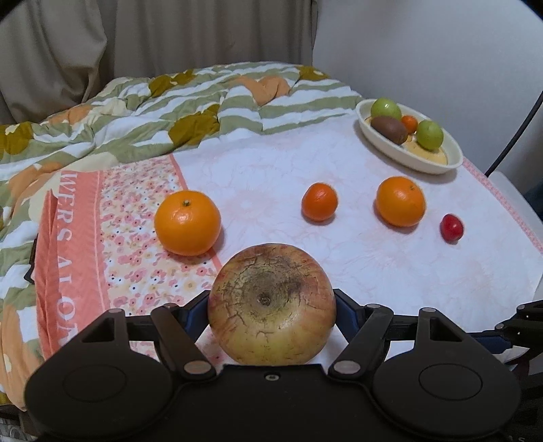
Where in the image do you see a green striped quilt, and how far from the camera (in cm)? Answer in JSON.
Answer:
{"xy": [153, 112], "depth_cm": 72.7}

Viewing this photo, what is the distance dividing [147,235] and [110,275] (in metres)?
0.055

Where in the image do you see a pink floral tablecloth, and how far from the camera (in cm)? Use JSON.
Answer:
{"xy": [272, 177], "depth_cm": 29.1}

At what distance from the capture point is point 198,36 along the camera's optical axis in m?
0.968

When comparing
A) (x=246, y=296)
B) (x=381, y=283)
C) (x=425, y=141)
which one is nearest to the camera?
(x=246, y=296)

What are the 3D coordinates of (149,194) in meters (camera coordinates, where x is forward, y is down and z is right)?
(0.264, -0.049, -0.141)

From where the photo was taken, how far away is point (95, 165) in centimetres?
51.6

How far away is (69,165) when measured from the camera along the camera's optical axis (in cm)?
49.6

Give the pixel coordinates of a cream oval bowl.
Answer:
[438, 163]

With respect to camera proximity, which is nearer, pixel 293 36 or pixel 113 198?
pixel 113 198

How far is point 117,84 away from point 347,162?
44.65 inches

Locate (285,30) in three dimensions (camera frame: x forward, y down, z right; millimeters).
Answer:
(1127, -1213, 76)

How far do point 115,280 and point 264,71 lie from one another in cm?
111.6

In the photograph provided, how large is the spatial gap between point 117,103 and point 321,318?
1.039m

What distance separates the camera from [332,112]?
30.62 inches

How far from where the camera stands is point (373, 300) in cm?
20.8

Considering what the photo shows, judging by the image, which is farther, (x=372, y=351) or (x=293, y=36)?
(x=293, y=36)

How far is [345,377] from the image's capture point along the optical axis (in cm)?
5.6

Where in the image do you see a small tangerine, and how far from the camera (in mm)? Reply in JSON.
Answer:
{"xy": [319, 201], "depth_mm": 235}

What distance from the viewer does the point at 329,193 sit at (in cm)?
23.7

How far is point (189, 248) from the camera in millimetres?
201

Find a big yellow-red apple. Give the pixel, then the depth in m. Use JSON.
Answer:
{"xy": [272, 303], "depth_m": 0.116}
